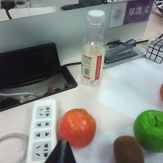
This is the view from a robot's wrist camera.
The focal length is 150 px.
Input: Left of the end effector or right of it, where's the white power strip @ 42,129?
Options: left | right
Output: left
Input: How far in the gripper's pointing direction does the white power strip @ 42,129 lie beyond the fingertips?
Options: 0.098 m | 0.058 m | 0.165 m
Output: 0.165 m
